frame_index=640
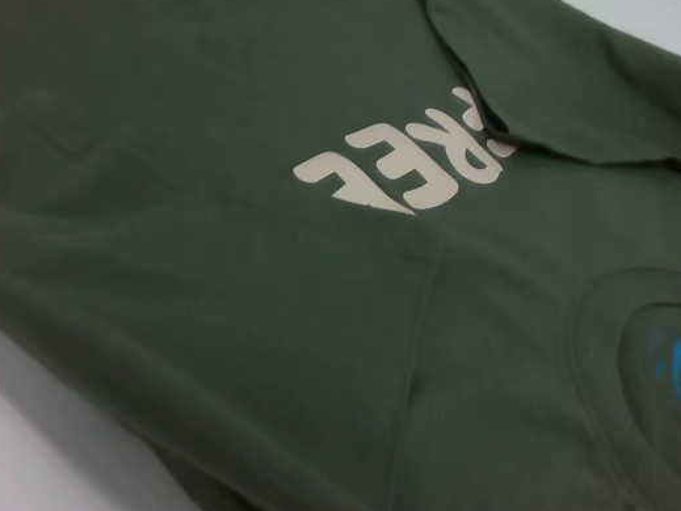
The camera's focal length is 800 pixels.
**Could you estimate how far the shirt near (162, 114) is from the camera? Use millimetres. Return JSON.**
{"answer_mm": 326}

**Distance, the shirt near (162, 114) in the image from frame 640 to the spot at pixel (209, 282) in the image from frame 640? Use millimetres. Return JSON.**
{"answer_mm": 94}

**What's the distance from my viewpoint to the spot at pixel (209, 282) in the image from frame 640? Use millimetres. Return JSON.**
{"answer_mm": 268}

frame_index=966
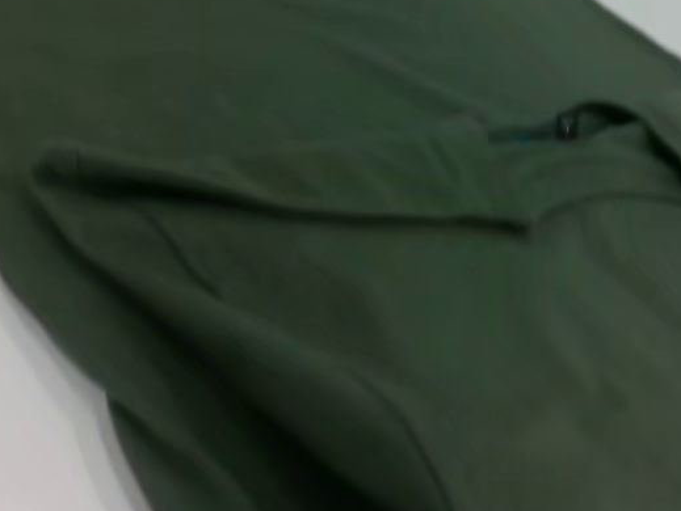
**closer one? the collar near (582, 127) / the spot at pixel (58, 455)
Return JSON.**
{"answer": "spot at pixel (58, 455)"}

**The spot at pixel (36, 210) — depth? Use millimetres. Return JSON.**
{"answer_mm": 257}

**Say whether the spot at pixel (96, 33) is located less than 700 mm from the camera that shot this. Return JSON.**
{"answer": true}

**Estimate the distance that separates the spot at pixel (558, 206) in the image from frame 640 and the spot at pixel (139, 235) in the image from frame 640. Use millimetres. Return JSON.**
{"answer_mm": 208}

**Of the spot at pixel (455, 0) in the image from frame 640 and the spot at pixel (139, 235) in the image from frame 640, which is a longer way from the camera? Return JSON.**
{"answer": "spot at pixel (455, 0) in the image from frame 640"}

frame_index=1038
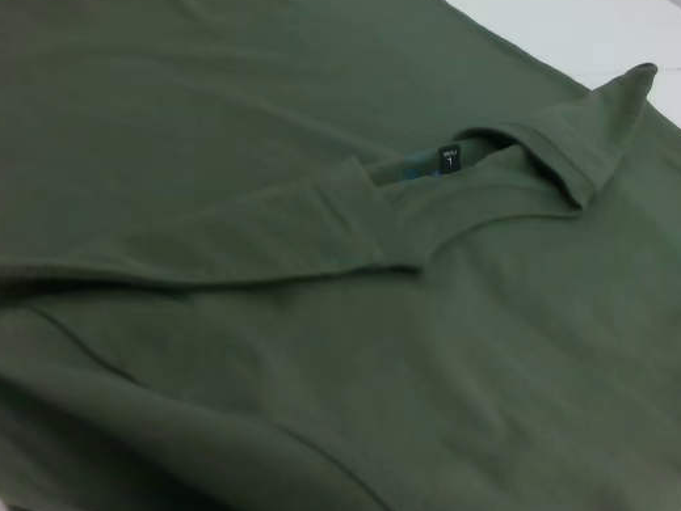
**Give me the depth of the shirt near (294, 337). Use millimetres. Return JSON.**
{"answer_mm": 299}

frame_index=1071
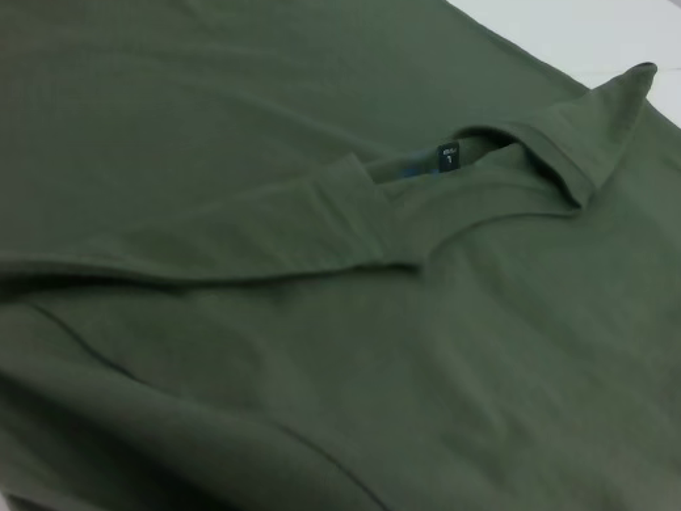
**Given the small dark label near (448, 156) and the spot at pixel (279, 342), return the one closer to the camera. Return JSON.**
{"answer": "spot at pixel (279, 342)"}

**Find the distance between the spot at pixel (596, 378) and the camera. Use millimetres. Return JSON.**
{"answer_mm": 342}

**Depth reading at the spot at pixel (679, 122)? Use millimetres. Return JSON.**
{"answer_mm": 610}

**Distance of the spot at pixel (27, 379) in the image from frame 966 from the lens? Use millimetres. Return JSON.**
{"answer_mm": 214}

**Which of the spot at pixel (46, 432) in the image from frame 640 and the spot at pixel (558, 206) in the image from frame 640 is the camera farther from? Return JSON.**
{"answer": "spot at pixel (558, 206) in the image from frame 640"}

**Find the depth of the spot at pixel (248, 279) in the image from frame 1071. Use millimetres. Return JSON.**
{"answer_mm": 314}

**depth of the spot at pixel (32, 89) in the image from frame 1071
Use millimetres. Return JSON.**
{"answer_mm": 365}

